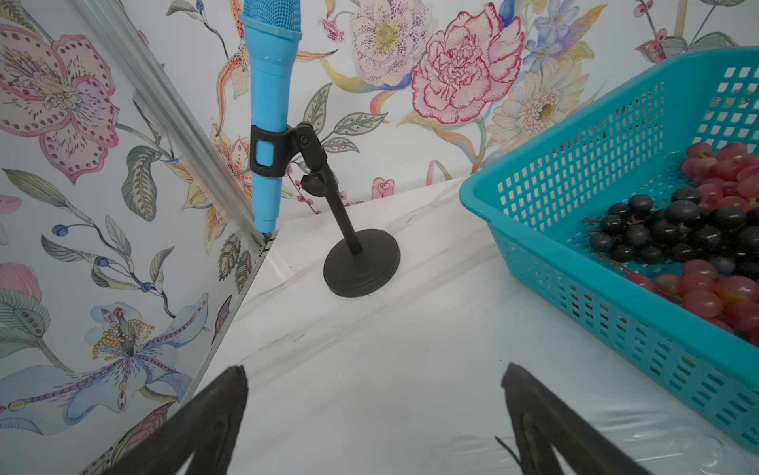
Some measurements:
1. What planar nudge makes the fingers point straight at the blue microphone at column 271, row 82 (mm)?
left by 92 millimetres; up by 92 millimetres
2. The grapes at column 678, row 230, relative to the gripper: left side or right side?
right
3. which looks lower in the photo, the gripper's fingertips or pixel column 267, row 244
the gripper's fingertips
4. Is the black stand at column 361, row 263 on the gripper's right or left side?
left
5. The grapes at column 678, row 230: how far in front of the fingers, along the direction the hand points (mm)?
140 millimetres
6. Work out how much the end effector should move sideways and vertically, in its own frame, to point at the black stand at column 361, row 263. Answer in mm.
left by 19 millimetres; down by 105 millimetres
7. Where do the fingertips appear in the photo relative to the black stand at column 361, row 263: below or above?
below
